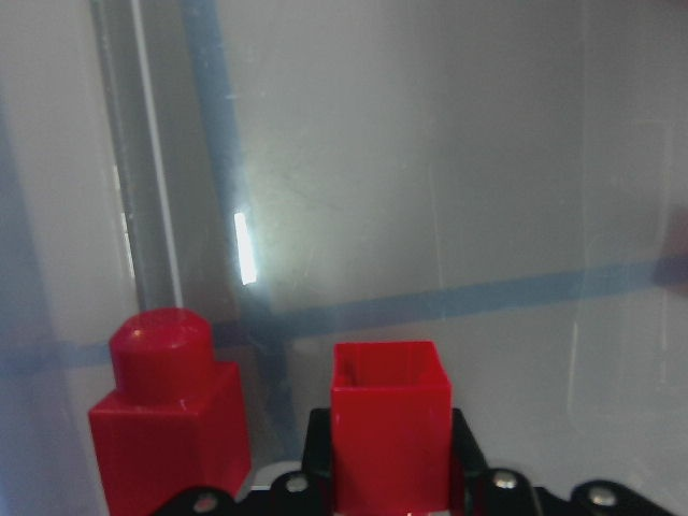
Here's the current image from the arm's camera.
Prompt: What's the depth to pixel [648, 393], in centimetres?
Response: 17 cm

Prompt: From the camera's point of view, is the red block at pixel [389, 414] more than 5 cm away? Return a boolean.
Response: True

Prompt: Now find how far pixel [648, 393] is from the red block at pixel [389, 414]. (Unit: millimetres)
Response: 102 mm

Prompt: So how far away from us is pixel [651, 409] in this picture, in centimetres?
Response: 17 cm

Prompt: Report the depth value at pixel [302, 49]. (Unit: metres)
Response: 0.15 m

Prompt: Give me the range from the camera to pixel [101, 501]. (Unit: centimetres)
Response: 18 cm

